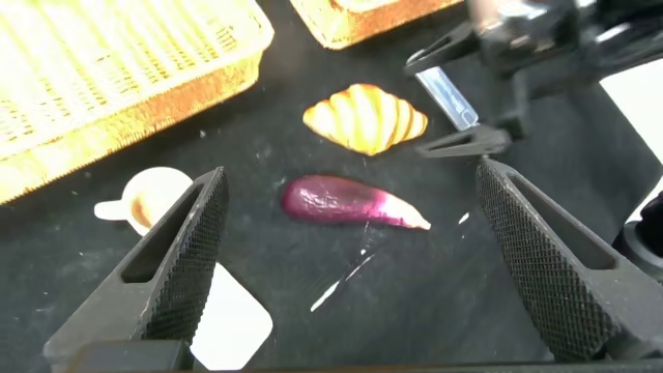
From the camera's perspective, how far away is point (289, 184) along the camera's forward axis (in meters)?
0.320

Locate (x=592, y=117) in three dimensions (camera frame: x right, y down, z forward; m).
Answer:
(0.474, -0.120, 0.589)

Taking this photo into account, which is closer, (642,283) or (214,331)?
(642,283)

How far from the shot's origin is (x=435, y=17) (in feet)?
1.706

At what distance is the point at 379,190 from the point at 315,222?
75mm

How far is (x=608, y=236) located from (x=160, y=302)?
639mm

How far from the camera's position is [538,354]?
38.8cm

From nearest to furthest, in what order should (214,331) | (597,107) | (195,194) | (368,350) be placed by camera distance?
(195,194), (214,331), (368,350), (597,107)

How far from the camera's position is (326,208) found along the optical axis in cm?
31.7

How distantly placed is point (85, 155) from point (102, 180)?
0.024 meters

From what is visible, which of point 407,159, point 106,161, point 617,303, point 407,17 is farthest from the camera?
point 407,17

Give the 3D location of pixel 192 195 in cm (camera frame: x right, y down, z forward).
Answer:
(-4.1, 0.3, 10.2)

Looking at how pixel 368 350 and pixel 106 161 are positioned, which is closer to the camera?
pixel 106 161

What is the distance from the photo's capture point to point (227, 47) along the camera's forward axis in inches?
14.15

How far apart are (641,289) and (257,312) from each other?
0.260 meters

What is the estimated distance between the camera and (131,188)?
0.257m

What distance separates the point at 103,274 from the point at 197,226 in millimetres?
227

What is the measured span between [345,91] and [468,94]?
0.225 metres

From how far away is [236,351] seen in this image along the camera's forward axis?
0.264 metres

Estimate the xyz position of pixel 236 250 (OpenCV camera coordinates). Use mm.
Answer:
(-81, 59, 305)

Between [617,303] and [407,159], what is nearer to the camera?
[617,303]

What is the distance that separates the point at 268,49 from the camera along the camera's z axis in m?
0.388

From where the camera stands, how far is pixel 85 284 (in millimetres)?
256
